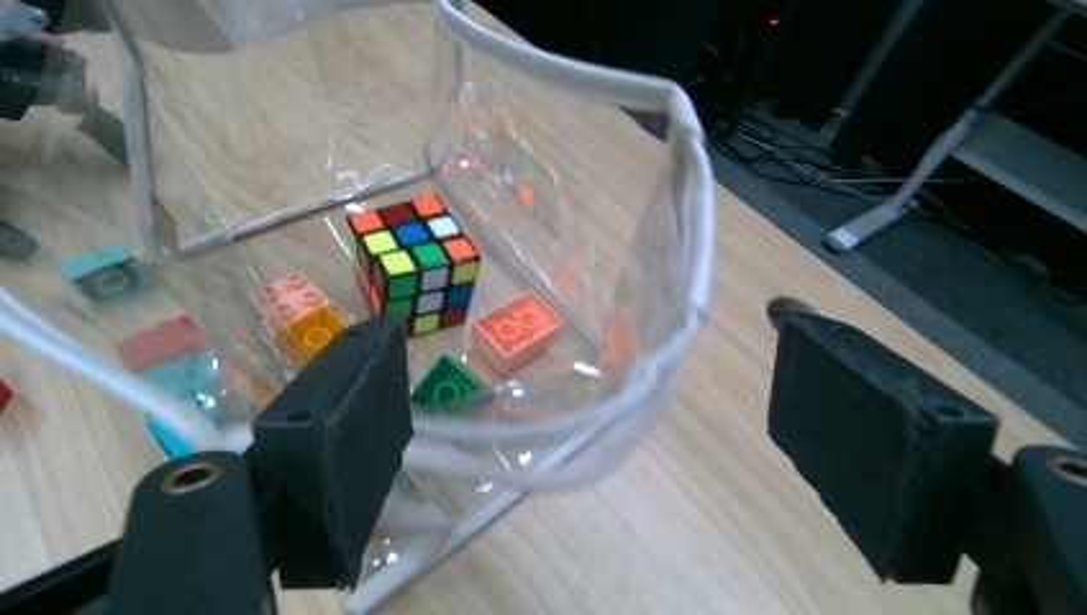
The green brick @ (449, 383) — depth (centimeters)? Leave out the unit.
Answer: 29.5
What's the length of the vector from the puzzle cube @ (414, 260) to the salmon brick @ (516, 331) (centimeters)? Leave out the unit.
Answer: 7.4
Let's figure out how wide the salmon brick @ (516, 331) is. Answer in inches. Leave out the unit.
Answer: 1.4
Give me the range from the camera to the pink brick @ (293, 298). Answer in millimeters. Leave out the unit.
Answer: 309
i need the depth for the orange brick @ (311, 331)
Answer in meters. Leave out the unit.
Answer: 0.297
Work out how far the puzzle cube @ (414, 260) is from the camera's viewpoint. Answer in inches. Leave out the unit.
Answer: 11.7
